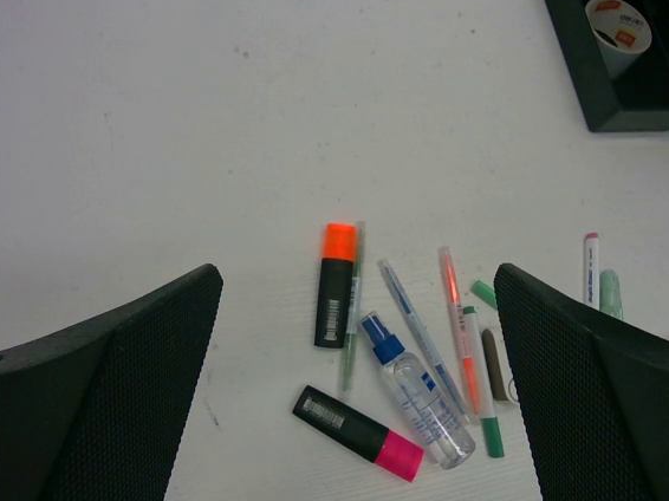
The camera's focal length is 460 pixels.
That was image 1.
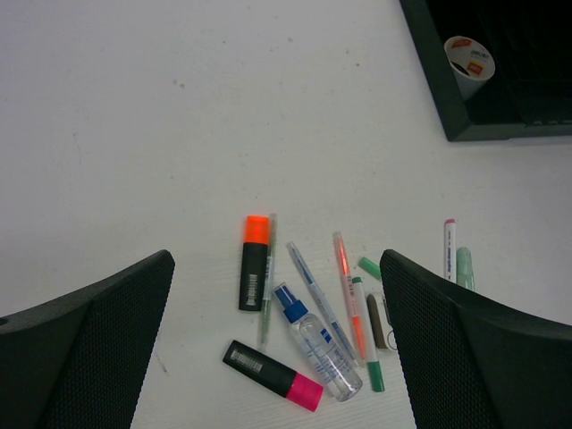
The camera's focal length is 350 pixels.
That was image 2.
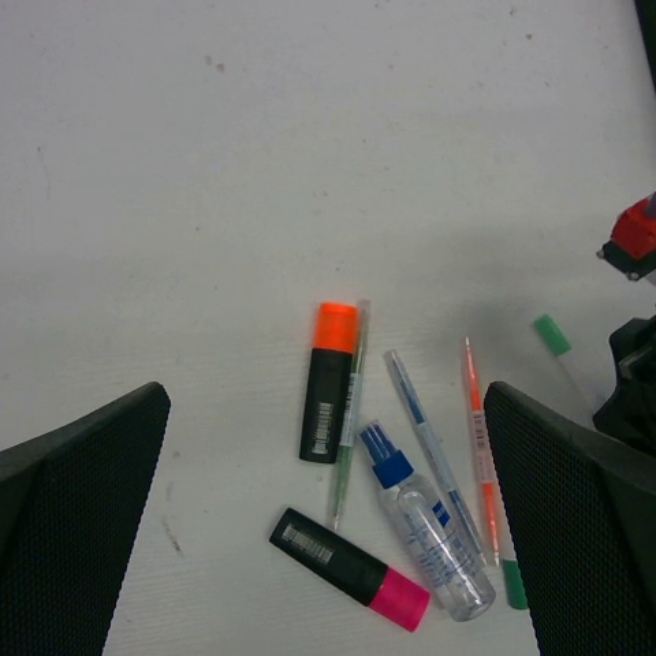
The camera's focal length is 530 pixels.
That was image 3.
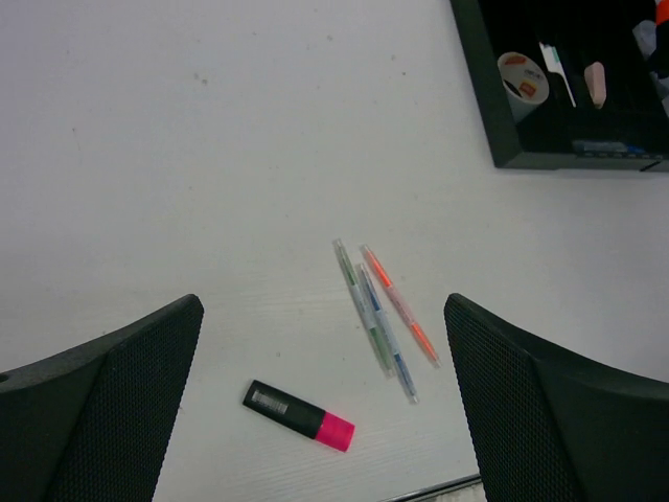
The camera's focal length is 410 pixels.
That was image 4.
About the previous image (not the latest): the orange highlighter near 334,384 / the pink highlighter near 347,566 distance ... 0.110 meters
